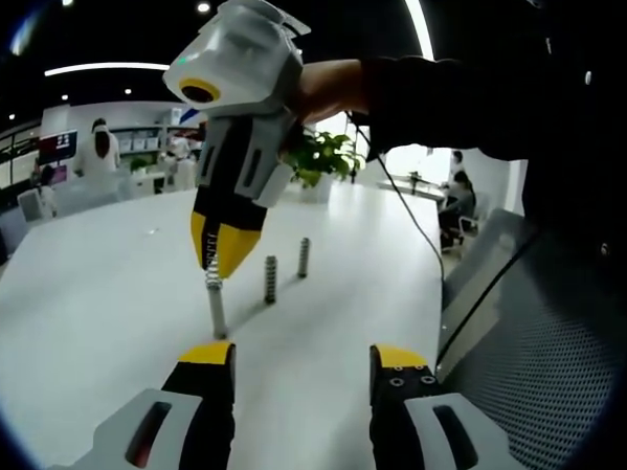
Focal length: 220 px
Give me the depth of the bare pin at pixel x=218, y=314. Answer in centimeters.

about 17.8 cm

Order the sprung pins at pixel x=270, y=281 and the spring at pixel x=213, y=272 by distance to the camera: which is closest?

the spring

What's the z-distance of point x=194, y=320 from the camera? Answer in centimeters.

about 20.2 cm

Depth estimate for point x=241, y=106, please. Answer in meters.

about 0.125 m

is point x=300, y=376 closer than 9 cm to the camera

no

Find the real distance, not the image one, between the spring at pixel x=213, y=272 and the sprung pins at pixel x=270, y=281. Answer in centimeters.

about 8.6 cm

